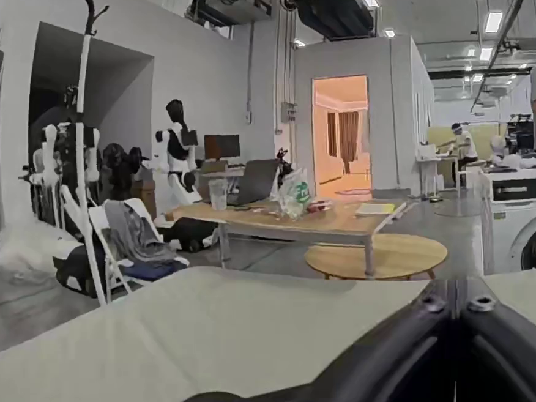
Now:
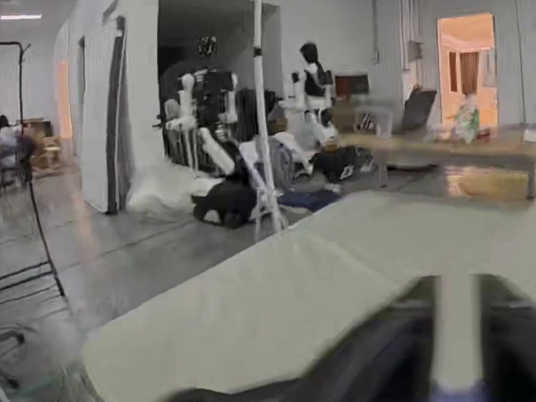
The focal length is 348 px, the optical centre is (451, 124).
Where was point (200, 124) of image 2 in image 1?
[62, 181]
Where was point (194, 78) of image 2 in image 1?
[57, 129]
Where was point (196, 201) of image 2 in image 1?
[57, 265]
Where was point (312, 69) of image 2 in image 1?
[176, 128]
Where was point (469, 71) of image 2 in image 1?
[348, 133]
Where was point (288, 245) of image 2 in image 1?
[104, 321]
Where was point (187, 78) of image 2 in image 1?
[50, 129]
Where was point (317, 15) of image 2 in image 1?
[192, 69]
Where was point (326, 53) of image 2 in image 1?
[193, 111]
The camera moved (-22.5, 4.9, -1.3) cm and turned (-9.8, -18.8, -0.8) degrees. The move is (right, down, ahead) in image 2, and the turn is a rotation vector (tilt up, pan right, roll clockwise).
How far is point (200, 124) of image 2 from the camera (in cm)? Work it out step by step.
Same point in image 1: (62, 181)
Lens distortion: too large to triangulate
Depth ≈ 238.7 cm
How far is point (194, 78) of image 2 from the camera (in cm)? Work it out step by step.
Same point in image 1: (57, 129)
Lens distortion: too large to triangulate
Depth ≈ 227.0 cm
